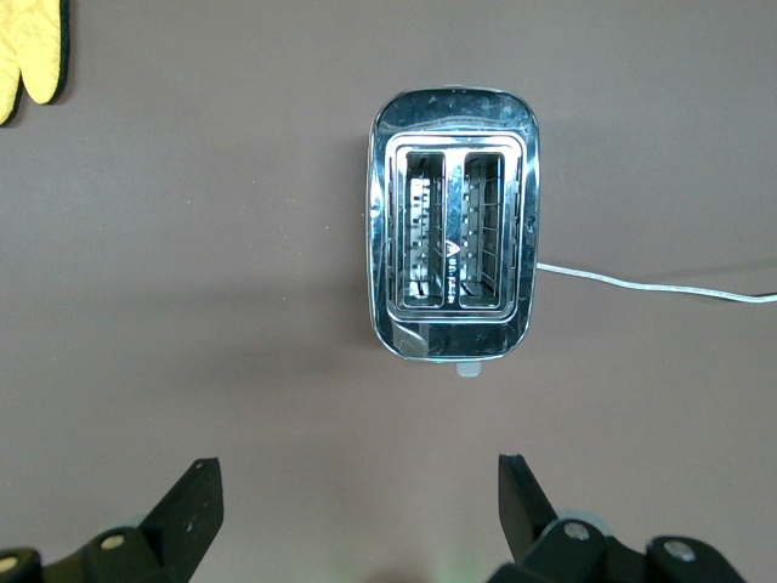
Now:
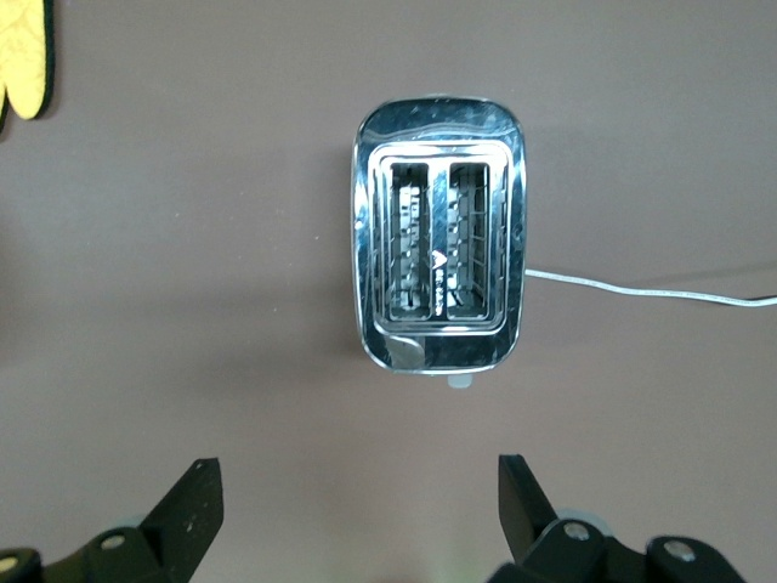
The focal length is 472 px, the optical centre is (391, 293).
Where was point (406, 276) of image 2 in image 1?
[416, 266]
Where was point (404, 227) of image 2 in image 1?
[416, 218]
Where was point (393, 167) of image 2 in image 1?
[408, 156]
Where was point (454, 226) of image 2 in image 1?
[465, 217]
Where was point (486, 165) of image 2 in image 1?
[500, 156]
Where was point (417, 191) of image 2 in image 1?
[427, 182]
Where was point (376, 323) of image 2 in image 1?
[389, 310]
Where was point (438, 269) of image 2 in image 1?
[452, 257]
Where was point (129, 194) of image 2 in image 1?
[141, 181]
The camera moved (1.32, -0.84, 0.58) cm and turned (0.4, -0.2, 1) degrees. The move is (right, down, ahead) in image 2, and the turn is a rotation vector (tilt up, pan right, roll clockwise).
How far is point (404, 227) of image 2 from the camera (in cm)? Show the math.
In image 1: (416, 218)
Lens distortion: small
With the camera's turn undone = (416, 218) rotated by (-0.4, 0.2, -1) degrees = (416, 221)
Disparity in x = 416 − 404 = 12 px
Pixels from centre = 416 − 391 = 25 px
Depth = (focal length × move right − pixels from centre × move ahead) ÷ disparity = (472 × 1.32 − 25 × 0.58) ÷ 12 = (623.04 − 14.5) ÷ 12 = 608.54 ÷ 12 = 50.7 cm
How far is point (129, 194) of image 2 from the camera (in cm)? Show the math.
In image 1: (141, 181)
Lens distortion: small
With the camera's turn undone = (141, 181) rotated by (-0.4, 0.2, -1) degrees = (142, 189)
Disparity in x = 142 − 129 = 13 px
Pixels from centre = 142 − 391 = -249 px
Depth = (focal length × move right − pixels from centre × move ahead) ÷ disparity = (472 × 1.32 − (-249) × 0.58) ÷ 13 = (623.04 − (-144.42)) ÷ 13 = 767.46 ÷ 13 = 59.0 cm
